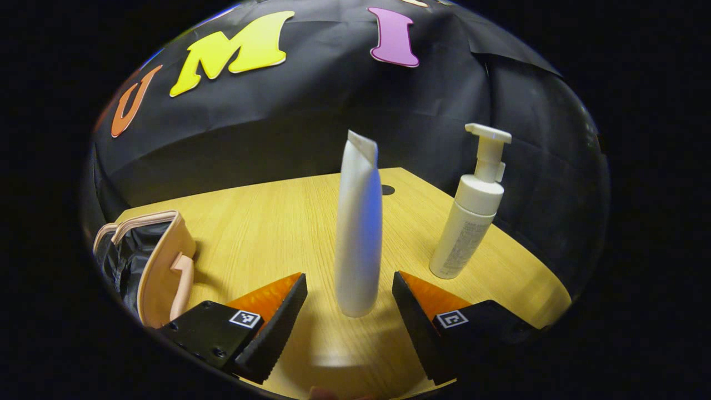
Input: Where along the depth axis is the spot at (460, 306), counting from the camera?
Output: approx. 74 millimeters
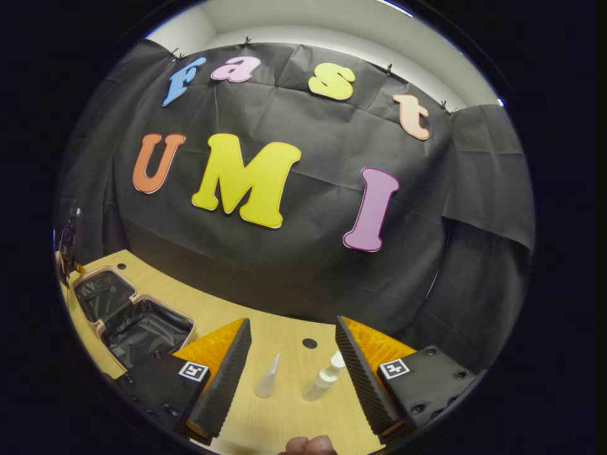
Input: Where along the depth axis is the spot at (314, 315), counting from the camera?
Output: approx. 792 millimeters
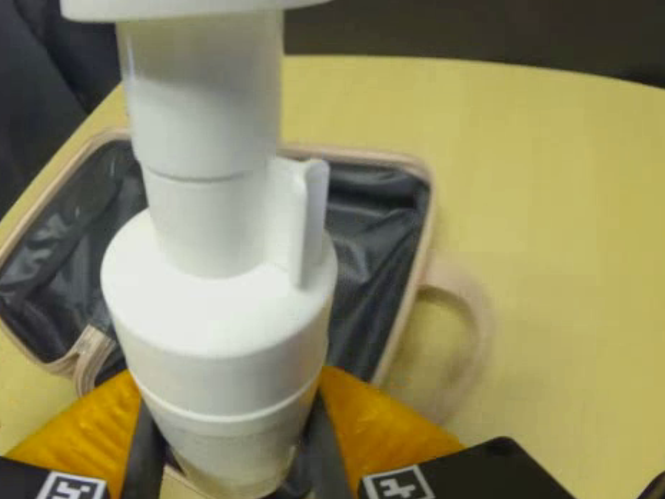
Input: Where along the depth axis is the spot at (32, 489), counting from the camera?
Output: approx. 69 millimeters
